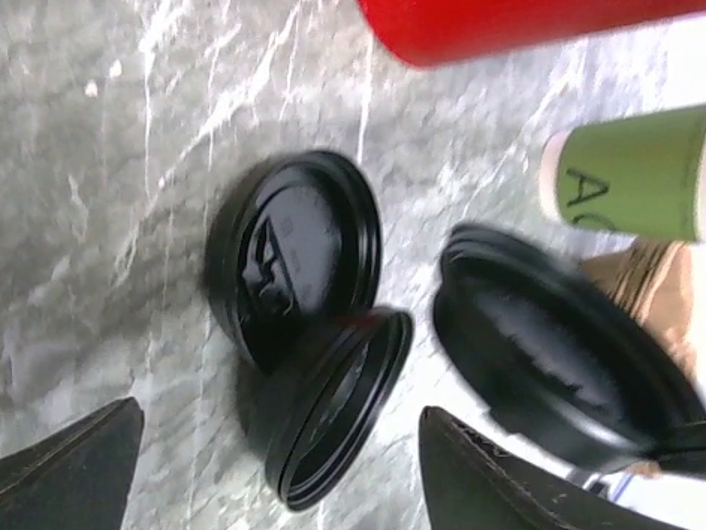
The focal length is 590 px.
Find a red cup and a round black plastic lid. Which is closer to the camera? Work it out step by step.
Red cup: pixel (430, 24), depth ≈ 24.1 cm
Round black plastic lid: pixel (320, 403), depth ≈ 20.3 cm
Compare the depths: 20.3 < 24.1
Closer: round black plastic lid
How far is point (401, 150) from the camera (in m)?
0.284
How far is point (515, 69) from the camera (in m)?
0.341
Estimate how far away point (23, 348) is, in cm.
18.0
